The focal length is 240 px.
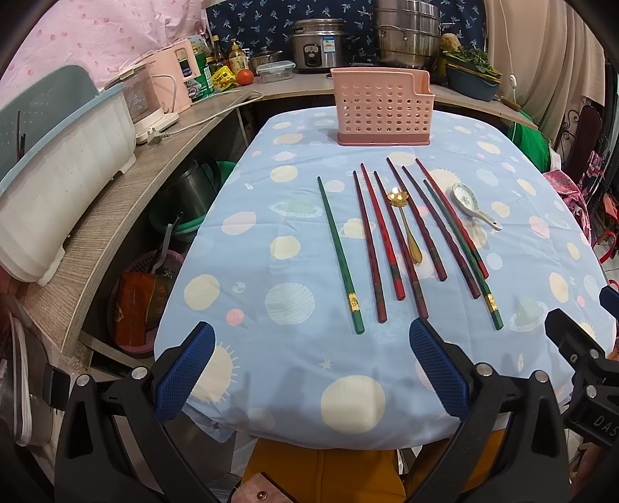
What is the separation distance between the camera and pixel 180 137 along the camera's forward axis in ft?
1.335

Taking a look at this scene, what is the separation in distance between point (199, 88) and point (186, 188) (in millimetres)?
442

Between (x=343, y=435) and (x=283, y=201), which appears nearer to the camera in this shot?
(x=343, y=435)

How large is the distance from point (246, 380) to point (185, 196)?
54.5 cm

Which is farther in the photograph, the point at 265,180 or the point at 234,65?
the point at 234,65

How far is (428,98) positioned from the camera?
32.0 centimetres

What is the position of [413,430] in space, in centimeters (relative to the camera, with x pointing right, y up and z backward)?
(8.4, -14.5, -13.8)

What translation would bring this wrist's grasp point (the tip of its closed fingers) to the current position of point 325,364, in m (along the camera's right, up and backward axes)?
(0.014, -0.062, -0.056)

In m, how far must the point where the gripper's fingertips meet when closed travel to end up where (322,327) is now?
0.086

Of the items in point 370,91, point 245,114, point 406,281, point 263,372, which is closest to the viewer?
point 263,372

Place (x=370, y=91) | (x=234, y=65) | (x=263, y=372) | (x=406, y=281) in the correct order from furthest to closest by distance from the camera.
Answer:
1. (x=234, y=65)
2. (x=370, y=91)
3. (x=406, y=281)
4. (x=263, y=372)

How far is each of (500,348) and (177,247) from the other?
746 mm

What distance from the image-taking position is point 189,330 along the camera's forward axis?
0.219 metres

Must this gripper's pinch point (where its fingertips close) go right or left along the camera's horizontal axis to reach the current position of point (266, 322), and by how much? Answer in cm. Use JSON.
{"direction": "left", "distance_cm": 4.1}

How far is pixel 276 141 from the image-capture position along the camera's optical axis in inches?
18.03

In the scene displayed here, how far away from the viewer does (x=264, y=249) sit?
0.274 m

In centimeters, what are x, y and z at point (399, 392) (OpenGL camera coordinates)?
(7.4, -11.7, -16.2)

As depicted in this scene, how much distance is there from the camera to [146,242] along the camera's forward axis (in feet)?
2.013

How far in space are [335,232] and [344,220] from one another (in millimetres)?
24

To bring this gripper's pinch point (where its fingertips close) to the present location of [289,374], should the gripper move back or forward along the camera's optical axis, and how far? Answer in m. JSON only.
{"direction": "forward", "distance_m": 0.053}

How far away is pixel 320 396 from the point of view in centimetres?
16.9

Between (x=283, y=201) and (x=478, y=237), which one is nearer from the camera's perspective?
(x=478, y=237)

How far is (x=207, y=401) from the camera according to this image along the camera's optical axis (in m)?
0.171

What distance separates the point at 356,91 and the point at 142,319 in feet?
1.952

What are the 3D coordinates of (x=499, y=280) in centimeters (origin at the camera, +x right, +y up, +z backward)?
(21.4, -3.4, -20.6)

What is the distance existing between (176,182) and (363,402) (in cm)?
63.1

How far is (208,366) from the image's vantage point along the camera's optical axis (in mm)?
191
